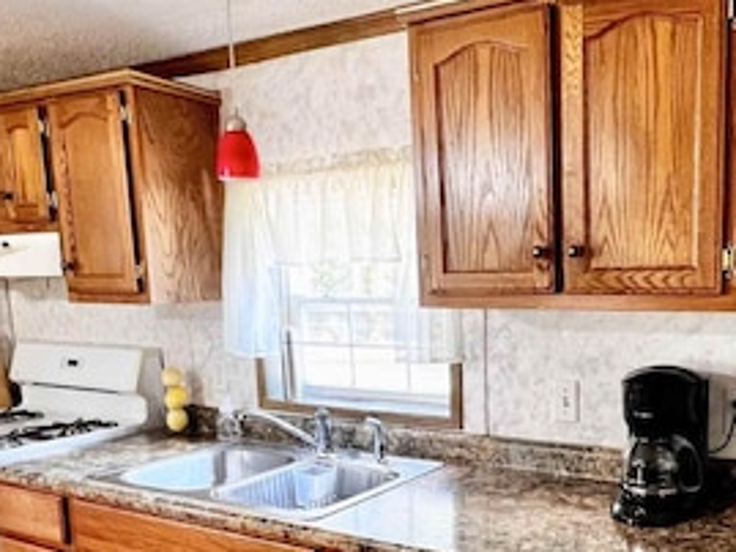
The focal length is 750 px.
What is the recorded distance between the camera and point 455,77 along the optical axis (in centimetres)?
183

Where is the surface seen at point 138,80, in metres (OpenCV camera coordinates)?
(-0.67, -0.58, 2.69)

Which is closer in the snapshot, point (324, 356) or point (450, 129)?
point (450, 129)

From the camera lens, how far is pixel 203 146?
288 cm

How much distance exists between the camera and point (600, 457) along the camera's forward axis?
1931mm

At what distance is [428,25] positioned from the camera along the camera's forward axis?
6.16 ft

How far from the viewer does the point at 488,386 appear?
2.19m

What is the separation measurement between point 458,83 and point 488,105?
100 mm

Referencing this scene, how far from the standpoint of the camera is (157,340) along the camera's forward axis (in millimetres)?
3161

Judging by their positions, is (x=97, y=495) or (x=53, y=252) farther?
(x=53, y=252)

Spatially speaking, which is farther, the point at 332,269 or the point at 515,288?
the point at 332,269

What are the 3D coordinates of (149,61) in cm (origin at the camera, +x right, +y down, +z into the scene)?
(-72, -72, 303)

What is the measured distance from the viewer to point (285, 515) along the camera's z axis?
6.00ft

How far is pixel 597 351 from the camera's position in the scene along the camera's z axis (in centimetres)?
195

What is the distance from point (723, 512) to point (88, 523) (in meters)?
1.76

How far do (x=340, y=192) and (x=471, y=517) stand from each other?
3.83 ft

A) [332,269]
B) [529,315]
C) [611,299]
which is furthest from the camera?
[332,269]

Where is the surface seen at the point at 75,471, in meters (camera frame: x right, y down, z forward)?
(-0.84, 0.61, 2.44)

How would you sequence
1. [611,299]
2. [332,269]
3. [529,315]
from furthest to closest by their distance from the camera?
[332,269] > [529,315] > [611,299]

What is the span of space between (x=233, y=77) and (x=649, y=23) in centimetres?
163

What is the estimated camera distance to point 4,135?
123 inches

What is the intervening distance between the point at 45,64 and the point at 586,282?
2332 millimetres

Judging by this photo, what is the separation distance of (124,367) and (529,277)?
197cm
